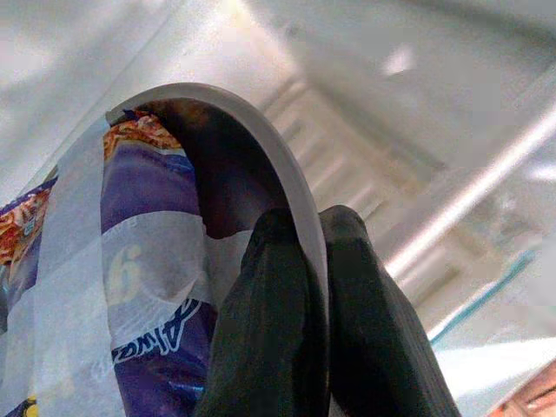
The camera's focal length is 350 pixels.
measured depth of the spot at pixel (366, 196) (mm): 276
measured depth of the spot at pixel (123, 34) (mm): 242
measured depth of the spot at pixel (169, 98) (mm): 132
